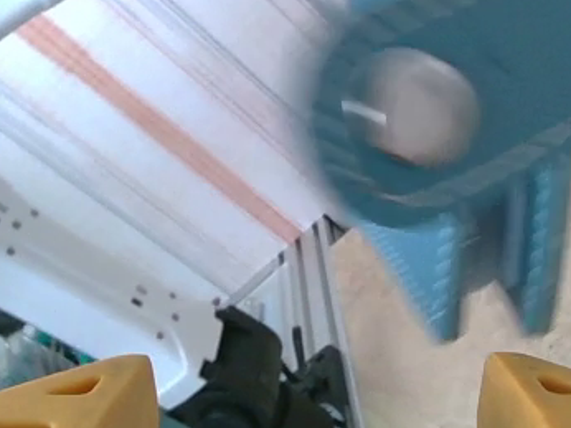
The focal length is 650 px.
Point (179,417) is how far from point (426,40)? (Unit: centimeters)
43

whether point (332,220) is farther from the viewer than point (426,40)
yep

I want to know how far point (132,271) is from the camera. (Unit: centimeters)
46

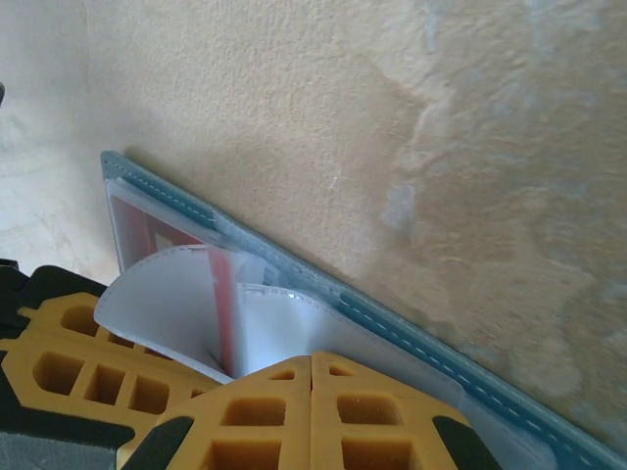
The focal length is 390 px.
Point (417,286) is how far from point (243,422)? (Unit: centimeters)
4

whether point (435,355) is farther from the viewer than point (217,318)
nope

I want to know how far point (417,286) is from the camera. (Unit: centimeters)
7

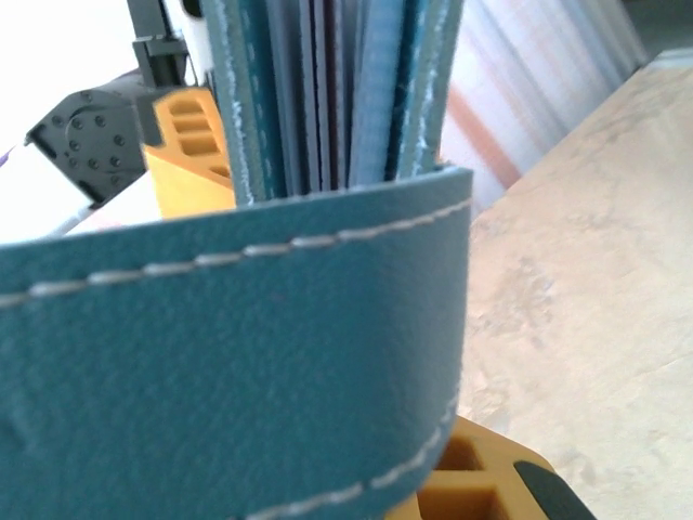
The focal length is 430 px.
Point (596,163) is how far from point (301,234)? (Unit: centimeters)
63

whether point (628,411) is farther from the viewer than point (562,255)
nope

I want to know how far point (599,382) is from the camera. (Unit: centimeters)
36

